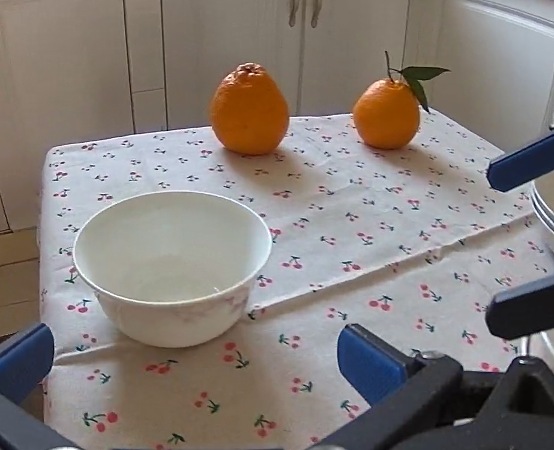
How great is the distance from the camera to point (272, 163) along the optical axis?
45.7 centimetres

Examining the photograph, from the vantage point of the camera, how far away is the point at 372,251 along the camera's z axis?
13.67 inches

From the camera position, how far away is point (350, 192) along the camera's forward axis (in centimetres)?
42.1

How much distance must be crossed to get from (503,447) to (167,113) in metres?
1.112

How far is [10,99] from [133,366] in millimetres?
903

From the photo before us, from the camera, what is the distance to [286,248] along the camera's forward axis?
34.0 centimetres

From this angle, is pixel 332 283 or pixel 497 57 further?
pixel 497 57

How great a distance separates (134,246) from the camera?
0.898 ft

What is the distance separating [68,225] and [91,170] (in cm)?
9.5

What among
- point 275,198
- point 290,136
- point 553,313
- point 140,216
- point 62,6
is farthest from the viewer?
point 62,6

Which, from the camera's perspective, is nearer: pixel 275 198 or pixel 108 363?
pixel 108 363

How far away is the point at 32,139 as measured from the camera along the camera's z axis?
0.941m

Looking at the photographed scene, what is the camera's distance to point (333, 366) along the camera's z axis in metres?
0.250

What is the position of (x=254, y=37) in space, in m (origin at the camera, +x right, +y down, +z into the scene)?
(-0.044, -0.477, 1.073)

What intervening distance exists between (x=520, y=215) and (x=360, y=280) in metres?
0.223

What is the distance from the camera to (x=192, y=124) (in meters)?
1.125

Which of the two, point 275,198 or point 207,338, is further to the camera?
point 275,198

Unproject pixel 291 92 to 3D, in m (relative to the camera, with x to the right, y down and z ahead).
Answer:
(0.047, -0.367, 1.208)

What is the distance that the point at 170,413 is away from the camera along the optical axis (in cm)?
21.1

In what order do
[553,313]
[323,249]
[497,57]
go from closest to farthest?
[553,313] < [323,249] < [497,57]

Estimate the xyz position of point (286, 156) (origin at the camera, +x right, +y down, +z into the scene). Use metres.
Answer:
(0.010, -0.071, 0.470)

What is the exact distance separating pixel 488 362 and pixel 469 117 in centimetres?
104.4

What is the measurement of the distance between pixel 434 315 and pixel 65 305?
0.809 feet
